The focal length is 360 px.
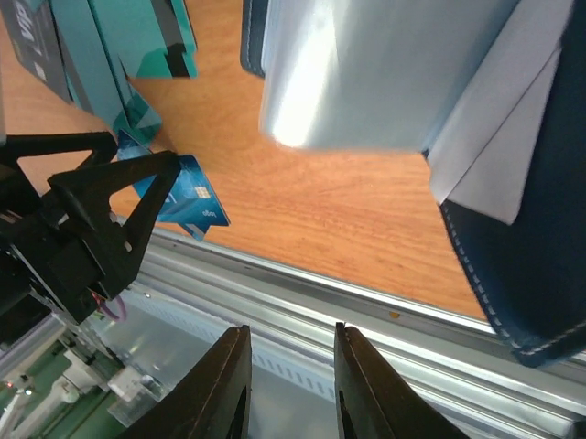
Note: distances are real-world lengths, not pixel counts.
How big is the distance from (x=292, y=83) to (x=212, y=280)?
25.4 centimetres

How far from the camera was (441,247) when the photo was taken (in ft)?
0.521

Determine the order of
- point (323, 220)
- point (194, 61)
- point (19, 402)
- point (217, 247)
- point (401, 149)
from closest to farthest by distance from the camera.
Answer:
point (401, 149) < point (194, 61) < point (323, 220) < point (217, 247) < point (19, 402)

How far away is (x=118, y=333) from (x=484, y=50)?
2.478ft

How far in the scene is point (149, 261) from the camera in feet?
1.187

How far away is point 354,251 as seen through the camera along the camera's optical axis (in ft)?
0.628

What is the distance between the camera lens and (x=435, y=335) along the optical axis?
0.677 ft

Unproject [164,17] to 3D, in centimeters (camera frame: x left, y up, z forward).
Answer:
(5.6, 8.9, 16.0)

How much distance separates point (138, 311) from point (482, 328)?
0.446 meters

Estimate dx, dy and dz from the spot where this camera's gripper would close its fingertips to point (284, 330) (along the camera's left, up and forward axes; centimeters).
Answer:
(0.6, -6.0, 20.0)

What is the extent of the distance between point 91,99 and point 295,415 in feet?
1.217

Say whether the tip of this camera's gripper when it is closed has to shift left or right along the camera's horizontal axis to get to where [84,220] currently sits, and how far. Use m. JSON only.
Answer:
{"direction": "left", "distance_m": 0.095}

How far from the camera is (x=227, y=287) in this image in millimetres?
302

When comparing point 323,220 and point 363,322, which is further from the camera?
point 363,322

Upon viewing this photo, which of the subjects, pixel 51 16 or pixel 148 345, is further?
pixel 148 345

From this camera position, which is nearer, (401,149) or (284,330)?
(401,149)

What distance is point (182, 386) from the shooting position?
6.3 cm

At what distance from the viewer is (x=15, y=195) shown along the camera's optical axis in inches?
6.44

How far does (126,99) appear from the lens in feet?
0.700

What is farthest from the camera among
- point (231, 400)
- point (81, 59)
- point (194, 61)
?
point (81, 59)

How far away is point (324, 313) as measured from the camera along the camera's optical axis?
0.243m

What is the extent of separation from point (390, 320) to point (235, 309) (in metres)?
0.150

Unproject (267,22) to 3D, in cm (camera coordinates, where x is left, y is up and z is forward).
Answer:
(0.8, 6.7, 12.4)

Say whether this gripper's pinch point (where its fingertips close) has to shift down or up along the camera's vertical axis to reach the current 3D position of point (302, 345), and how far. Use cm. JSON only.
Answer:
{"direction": "down", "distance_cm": 7.0}

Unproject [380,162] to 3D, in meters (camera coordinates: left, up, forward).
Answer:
(-0.037, 0.023, 0.149)

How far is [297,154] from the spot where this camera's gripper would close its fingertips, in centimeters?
9.8
